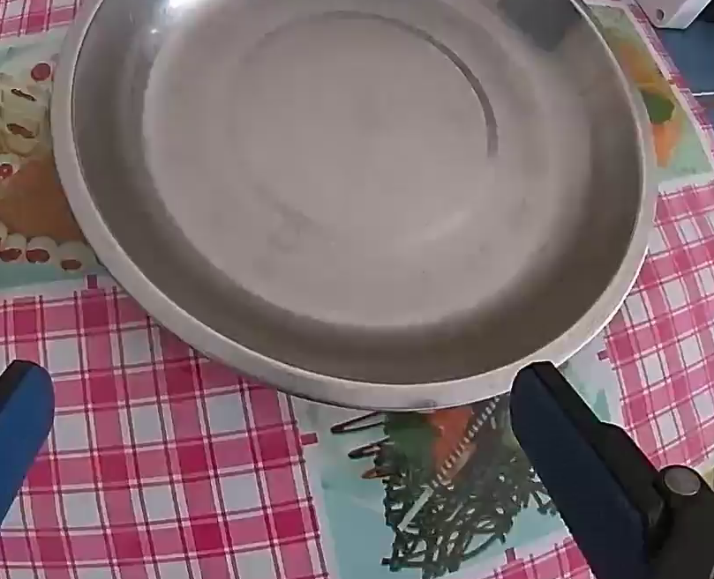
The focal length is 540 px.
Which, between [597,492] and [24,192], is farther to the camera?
[24,192]

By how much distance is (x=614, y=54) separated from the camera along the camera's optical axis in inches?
8.13

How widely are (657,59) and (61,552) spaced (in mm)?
368

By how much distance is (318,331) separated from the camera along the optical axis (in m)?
0.178

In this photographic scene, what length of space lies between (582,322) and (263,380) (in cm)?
10.1

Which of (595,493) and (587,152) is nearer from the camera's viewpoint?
(595,493)

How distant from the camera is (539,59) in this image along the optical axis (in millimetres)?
230

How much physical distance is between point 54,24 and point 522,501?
0.276 m

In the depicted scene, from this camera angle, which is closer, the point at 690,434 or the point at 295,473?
the point at 295,473

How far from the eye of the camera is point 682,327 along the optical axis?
211 millimetres

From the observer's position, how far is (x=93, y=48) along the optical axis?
0.166m

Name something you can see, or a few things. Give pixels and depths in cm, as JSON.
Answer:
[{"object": "empty metal dish", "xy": [359, 152], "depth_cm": 20.5}]

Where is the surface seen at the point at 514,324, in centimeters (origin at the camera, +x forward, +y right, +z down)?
(18.4, 5.5, 1.3)

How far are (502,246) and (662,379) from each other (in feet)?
0.305

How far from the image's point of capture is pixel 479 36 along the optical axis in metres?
0.234

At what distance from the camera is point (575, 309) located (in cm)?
17.2

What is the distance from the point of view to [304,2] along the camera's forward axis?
22.1cm

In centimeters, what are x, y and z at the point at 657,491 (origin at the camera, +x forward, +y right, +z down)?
(6.8, 4.5, 3.1)
